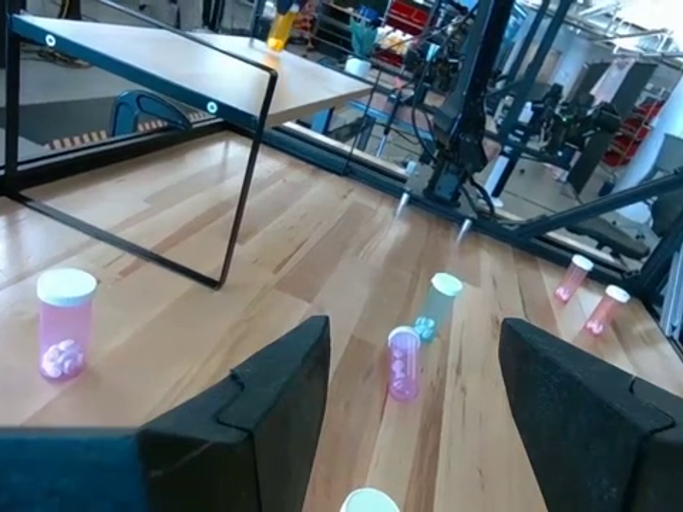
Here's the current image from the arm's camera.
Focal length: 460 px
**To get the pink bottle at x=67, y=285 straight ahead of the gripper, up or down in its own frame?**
You'd move down.

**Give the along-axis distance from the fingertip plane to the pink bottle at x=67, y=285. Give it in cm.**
Around 12.3 centimetres forward.

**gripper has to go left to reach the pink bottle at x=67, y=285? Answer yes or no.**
yes

